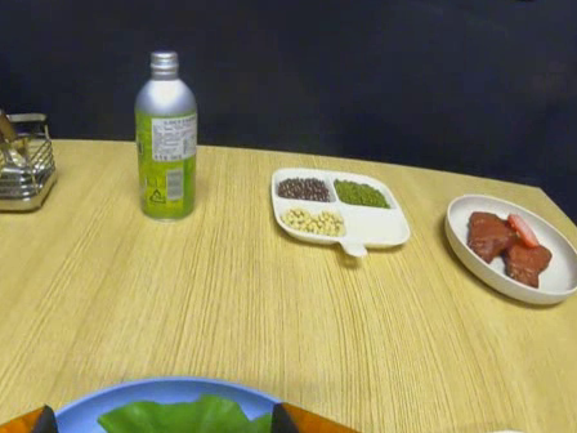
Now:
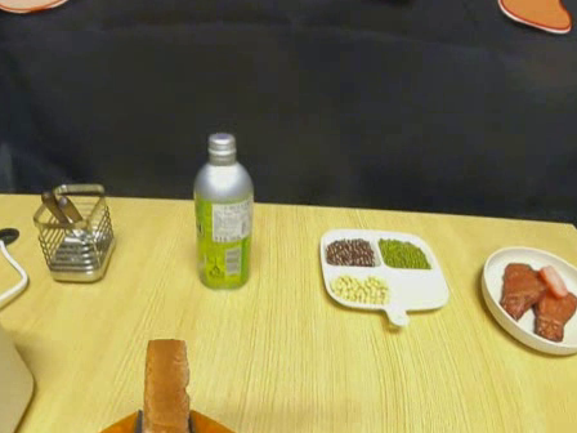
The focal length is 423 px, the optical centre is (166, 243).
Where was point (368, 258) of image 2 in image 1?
[323, 195]
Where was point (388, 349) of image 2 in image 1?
[345, 286]
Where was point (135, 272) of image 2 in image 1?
[74, 204]
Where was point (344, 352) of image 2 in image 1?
[296, 286]
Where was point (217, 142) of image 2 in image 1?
[159, 56]
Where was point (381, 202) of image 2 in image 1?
[339, 152]
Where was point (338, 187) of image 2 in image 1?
[293, 137]
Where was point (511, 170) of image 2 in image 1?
[476, 128]
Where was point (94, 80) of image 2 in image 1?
[50, 28]
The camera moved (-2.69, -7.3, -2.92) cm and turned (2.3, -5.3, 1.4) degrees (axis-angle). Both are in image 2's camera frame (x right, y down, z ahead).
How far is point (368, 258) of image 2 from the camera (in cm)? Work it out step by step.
Same point in image 1: (323, 195)
Lens distortion: too large to triangulate
Depth ≈ 50.2 cm
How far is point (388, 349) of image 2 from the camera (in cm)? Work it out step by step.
Same point in image 1: (345, 286)
Lens distortion: too large to triangulate
Depth ≈ 38.9 cm
